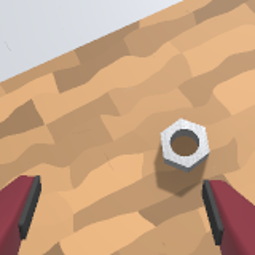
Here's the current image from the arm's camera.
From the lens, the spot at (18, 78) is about 26.0 cm away.
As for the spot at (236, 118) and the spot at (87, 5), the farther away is the spot at (87, 5).
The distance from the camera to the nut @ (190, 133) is 22.4 cm.
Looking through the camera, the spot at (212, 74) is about 24.4 cm away.
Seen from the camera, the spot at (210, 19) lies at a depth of 25.7 cm.
